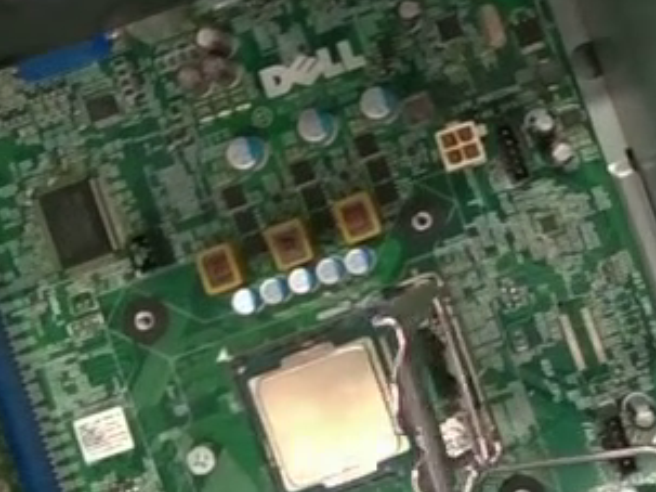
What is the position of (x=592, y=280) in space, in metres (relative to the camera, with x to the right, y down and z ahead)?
(0.068, 0.009, 0.214)

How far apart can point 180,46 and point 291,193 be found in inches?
1.86

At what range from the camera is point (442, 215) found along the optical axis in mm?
218

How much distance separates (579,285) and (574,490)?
0.174 feet

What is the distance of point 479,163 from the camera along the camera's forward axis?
21.5 cm

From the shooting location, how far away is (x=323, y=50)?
0.221 meters

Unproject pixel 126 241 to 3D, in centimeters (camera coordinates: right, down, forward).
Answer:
(-5.0, -0.1, 22.9)

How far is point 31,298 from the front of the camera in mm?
233

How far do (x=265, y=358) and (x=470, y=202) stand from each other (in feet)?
0.213

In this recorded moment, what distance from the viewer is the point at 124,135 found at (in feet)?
0.751

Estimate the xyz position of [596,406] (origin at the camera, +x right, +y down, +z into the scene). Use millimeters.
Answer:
(69, 41, 214)

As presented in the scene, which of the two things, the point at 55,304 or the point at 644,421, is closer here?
the point at 644,421

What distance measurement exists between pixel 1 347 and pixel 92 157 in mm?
52

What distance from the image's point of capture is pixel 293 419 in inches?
8.59

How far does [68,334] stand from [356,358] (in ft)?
0.245

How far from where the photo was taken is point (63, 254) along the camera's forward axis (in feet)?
0.753

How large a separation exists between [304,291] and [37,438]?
0.076 metres

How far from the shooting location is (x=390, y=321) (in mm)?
217

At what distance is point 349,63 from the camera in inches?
8.66
